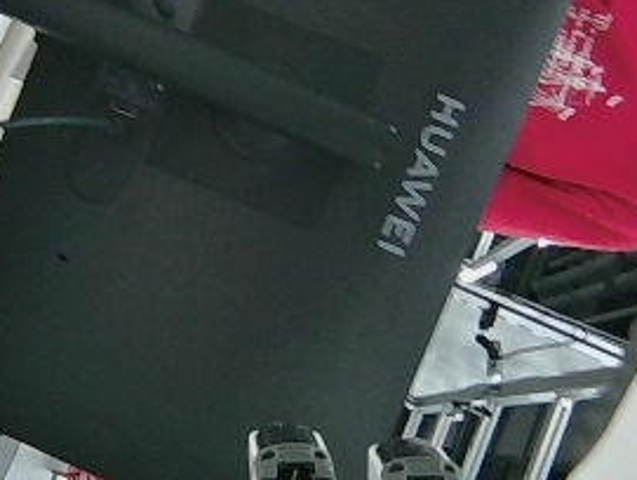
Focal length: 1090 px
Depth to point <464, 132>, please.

Around 695 millimetres.

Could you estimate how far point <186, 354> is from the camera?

Around 692 millimetres.

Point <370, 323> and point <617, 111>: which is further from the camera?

Point <617, 111>.

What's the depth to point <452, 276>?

Around 693 millimetres.

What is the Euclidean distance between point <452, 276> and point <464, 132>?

Around 90 millimetres.

